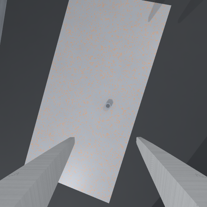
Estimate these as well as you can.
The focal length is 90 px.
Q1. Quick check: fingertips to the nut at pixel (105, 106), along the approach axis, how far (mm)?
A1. 163 millimeters

